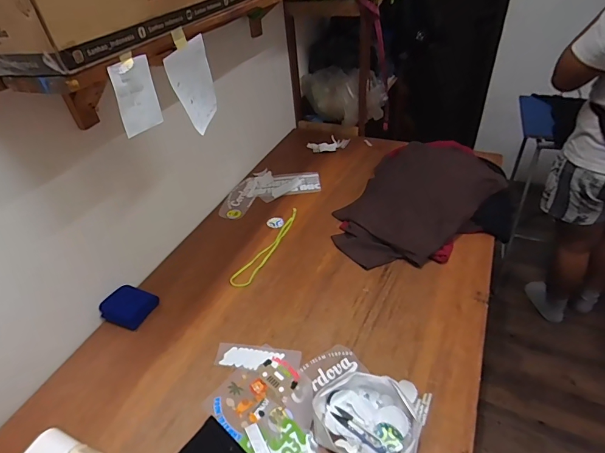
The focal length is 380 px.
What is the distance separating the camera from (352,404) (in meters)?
0.779

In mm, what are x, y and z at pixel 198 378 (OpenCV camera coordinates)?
(-238, 347, 858)

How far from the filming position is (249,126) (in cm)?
148.8

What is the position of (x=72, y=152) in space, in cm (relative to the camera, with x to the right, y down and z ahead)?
(-55.0, -17.8, 88.8)

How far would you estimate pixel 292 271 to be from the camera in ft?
3.602

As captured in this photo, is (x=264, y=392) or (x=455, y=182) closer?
(x=264, y=392)

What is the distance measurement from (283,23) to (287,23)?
5.3 cm

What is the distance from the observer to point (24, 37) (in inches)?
17.95

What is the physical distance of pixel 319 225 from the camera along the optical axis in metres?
1.235

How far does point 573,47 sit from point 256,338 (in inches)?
46.83

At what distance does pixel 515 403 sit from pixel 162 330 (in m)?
1.357

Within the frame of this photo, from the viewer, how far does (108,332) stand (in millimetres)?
974

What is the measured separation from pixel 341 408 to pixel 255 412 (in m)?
0.180

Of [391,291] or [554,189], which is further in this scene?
[554,189]

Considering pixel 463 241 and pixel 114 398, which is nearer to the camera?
pixel 114 398

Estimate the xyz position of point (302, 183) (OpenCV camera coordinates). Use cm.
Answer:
(-0.2, -16.2, 143.1)

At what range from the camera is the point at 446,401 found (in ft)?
2.572

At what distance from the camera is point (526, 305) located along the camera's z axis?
1892mm

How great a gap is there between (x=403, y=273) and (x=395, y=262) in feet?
0.139

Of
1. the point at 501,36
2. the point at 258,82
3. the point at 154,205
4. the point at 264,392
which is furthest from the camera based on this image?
the point at 501,36

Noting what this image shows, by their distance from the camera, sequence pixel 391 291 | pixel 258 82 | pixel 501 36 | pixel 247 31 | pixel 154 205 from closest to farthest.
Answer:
pixel 391 291
pixel 154 205
pixel 247 31
pixel 258 82
pixel 501 36

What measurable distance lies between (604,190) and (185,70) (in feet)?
4.536

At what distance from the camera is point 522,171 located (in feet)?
6.998
